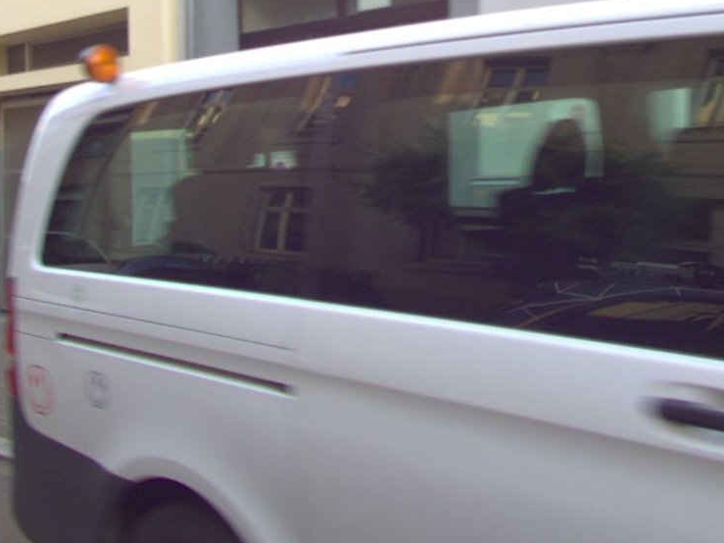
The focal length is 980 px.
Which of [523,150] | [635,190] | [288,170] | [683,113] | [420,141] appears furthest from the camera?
[288,170]

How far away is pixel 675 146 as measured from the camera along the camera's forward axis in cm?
177

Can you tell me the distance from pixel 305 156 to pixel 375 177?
1.04ft

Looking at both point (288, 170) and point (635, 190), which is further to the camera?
point (288, 170)

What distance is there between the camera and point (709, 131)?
1.75m

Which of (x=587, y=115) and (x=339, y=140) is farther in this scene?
(x=339, y=140)

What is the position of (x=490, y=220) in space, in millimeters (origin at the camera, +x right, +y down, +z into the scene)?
(264, -107, 2010)

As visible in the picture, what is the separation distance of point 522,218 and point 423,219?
0.24 metres

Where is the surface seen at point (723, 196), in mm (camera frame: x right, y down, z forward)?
(638, -131, 1727)

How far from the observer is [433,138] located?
2053 millimetres

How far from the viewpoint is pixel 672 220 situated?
1771 mm

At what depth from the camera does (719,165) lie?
1.74m

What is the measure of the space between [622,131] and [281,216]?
0.86 m

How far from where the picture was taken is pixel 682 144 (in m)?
1.77

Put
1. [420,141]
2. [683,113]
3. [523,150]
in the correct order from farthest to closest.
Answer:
[420,141], [523,150], [683,113]

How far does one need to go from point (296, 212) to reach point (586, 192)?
0.76m

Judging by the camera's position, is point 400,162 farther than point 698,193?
Yes

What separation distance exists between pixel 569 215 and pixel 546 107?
0.22 metres

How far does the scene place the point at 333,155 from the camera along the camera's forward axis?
7.32 feet

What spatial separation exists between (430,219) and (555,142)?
41 cm

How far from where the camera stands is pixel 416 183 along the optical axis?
6.74 feet

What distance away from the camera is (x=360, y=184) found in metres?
2.18

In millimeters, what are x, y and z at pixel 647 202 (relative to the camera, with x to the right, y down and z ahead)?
(528, -128, 1808)
